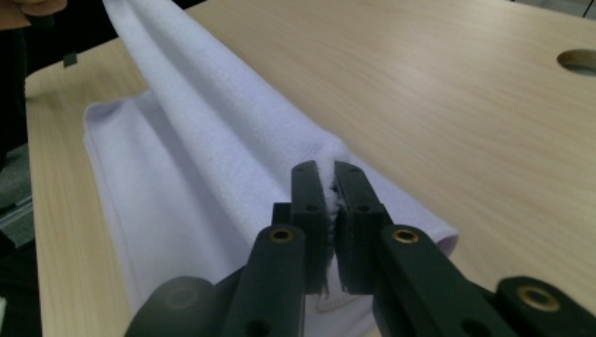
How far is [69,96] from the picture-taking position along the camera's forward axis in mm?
432

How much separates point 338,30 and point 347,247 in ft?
1.343

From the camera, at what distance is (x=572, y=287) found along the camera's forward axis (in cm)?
18.1

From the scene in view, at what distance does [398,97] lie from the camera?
31.5 cm

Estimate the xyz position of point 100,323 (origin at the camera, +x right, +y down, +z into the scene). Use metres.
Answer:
(-0.140, 0.111, 0.215)

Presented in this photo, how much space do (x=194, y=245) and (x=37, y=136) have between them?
30.3 centimetres

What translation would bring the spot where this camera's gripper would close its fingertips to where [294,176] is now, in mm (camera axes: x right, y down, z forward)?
(-10, -4, -13)

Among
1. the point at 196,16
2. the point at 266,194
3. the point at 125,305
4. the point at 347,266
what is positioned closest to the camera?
the point at 347,266

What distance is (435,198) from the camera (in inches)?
9.22

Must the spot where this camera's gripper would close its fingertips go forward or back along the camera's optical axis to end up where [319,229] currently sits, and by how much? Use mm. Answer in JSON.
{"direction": "back", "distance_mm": 34}

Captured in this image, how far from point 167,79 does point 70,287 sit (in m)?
0.180

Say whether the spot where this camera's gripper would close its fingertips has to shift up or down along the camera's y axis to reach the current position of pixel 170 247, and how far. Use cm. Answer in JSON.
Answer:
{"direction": "down", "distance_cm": 5.6}

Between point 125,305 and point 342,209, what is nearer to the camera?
point 342,209

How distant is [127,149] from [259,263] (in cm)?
31.4

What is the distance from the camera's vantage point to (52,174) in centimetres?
32.7

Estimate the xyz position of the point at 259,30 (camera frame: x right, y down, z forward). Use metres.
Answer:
(-0.058, -0.212, 0.467)

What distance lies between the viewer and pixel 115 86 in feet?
1.405

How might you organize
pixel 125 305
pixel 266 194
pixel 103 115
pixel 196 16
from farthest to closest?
1. pixel 196 16
2. pixel 103 115
3. pixel 125 305
4. pixel 266 194

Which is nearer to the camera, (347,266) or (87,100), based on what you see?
(347,266)

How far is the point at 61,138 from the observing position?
1.212 ft

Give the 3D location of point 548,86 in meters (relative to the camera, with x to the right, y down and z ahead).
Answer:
(0.241, -0.078, 0.290)

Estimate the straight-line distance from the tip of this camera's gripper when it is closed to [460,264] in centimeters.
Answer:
14.4

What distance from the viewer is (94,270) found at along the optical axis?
9.61 inches

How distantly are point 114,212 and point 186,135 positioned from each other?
0.424 ft

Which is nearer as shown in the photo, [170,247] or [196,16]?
[170,247]

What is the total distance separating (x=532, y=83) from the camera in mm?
296
